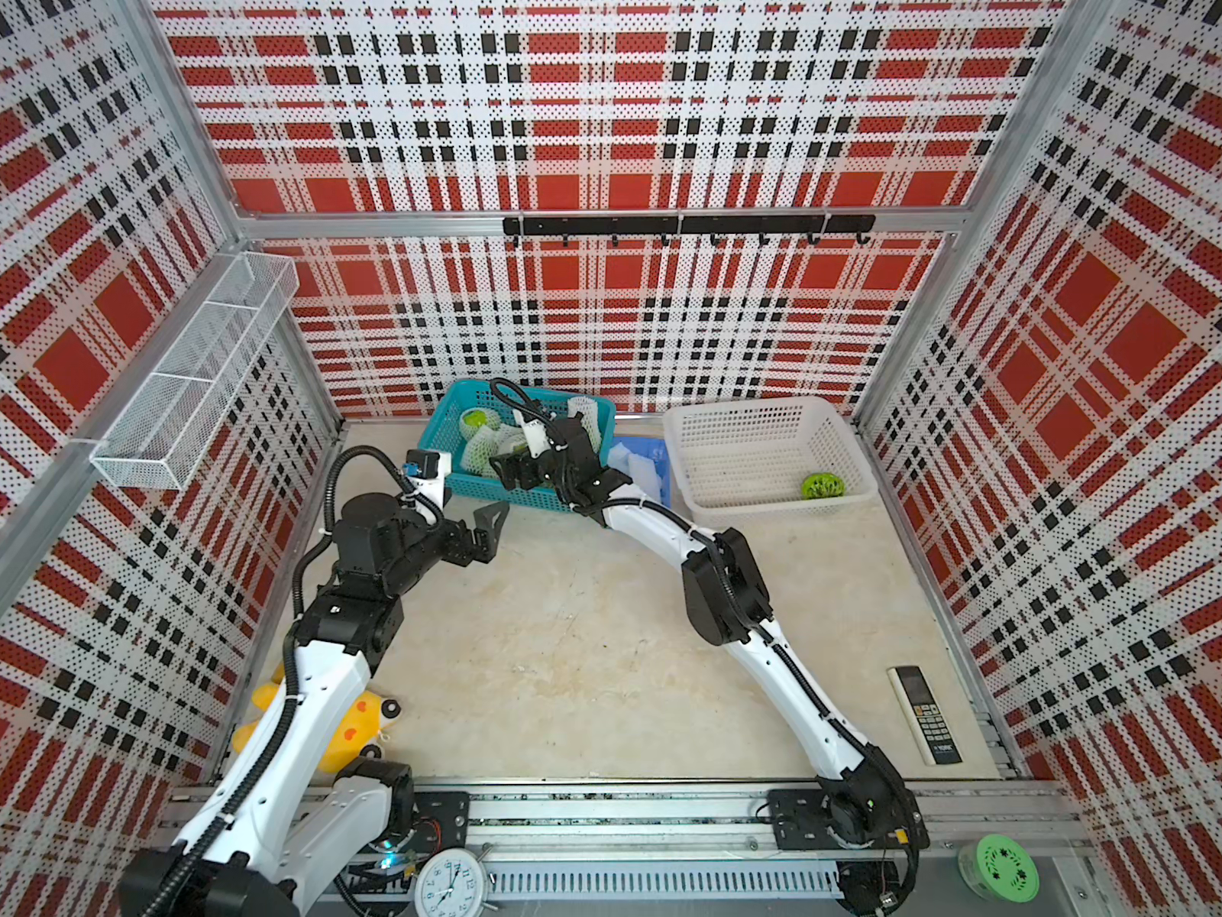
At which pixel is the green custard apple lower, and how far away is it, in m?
(816, 485), 1.031 m
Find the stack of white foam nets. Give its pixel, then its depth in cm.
(640, 469), 109.9 cm
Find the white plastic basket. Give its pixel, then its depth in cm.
(751, 458), 115.0 cm
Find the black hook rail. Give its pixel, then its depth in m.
(522, 225), 0.895 m
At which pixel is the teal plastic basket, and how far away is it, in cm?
(446, 402), 113.8 cm
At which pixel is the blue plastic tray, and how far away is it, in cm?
(650, 447), 113.5 cm
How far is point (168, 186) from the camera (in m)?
0.79
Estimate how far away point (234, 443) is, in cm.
93.6
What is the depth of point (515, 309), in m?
1.08
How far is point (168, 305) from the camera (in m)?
0.78
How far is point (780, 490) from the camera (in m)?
1.11
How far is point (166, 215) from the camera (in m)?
0.78
